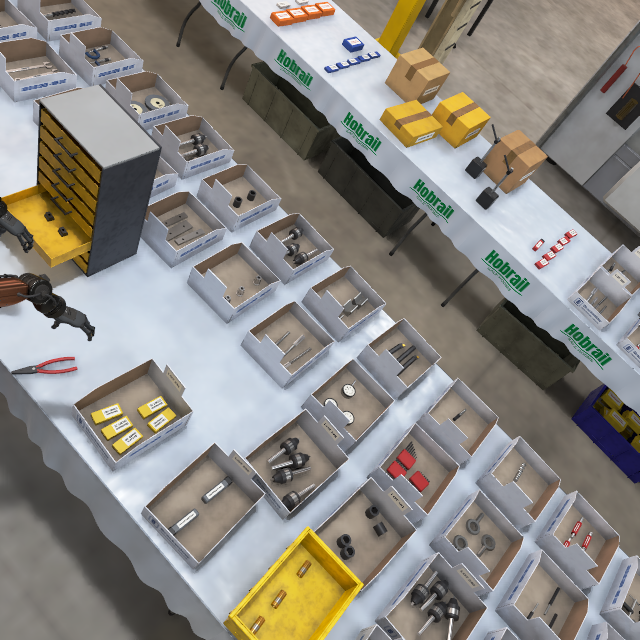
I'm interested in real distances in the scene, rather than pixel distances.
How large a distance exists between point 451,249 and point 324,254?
6.543 feet

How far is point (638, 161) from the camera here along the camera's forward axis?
17.394ft

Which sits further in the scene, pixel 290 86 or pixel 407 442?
pixel 290 86

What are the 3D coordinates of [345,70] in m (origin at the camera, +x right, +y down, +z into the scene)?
(0.166, -1.626, 4.003)

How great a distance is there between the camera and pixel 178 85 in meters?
4.442

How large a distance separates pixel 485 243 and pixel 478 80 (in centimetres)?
336.5

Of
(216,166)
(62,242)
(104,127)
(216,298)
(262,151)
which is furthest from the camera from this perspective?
(262,151)

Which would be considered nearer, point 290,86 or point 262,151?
point 262,151

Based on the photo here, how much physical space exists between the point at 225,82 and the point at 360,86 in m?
1.161

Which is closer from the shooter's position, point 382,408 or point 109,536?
point 109,536

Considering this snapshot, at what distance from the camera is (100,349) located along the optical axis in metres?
2.282

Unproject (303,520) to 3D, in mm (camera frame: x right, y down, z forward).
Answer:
(-60, 725, 2219)

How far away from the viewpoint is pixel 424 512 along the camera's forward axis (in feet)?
7.531

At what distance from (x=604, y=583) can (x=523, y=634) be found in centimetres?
53.9

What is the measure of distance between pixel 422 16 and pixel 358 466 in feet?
18.914

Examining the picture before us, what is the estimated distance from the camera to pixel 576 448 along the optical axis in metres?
3.974

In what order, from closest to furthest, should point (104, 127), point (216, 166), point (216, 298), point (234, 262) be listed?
1. point (104, 127)
2. point (216, 298)
3. point (234, 262)
4. point (216, 166)

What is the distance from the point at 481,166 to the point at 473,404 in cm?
170.0

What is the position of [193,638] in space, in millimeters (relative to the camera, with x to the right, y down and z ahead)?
(-524, 1320, 2545)

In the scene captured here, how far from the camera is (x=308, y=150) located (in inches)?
174.88

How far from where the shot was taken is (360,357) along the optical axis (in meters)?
2.705

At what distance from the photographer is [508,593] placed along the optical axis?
2343 mm

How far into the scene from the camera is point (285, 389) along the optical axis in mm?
2494
